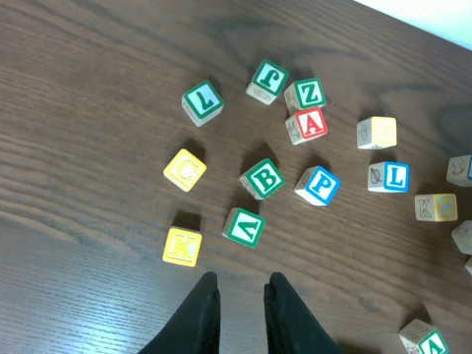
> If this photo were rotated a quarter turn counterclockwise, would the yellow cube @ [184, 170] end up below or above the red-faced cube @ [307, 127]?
Below.
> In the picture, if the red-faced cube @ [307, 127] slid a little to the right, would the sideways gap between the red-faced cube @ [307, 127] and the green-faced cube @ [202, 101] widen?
Yes.
